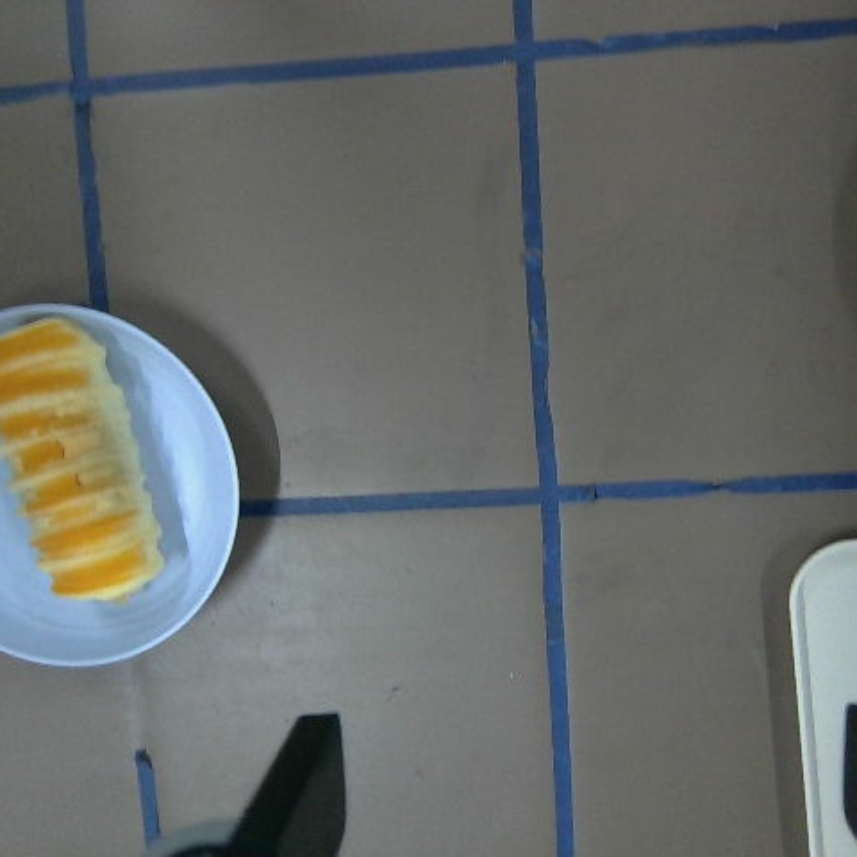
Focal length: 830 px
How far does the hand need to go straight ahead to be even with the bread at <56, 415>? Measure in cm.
26.8 cm more.
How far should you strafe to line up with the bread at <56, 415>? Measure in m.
Around 0.257 m to the left.
